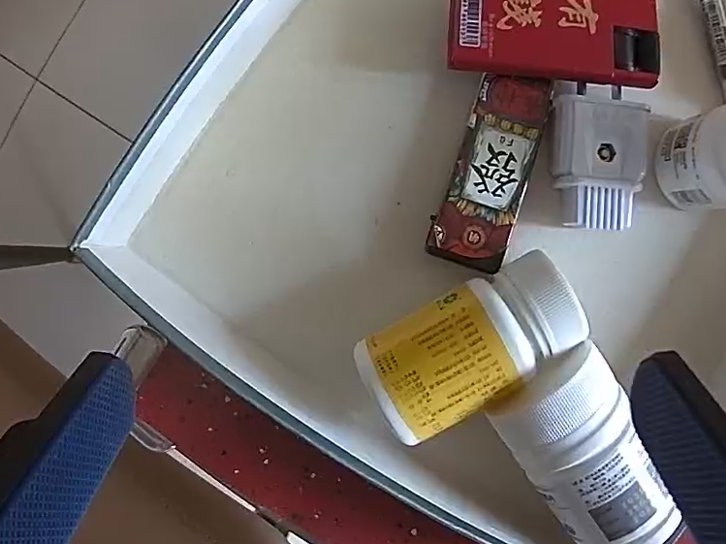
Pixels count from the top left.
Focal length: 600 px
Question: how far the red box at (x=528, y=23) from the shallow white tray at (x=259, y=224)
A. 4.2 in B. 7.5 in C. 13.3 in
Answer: A

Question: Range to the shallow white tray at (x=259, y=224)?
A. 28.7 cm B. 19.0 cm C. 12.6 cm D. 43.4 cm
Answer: B

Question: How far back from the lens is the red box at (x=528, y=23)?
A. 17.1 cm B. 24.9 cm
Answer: A

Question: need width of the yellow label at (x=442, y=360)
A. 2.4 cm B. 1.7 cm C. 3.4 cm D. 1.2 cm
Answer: C

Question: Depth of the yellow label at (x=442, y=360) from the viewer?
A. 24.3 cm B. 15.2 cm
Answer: B

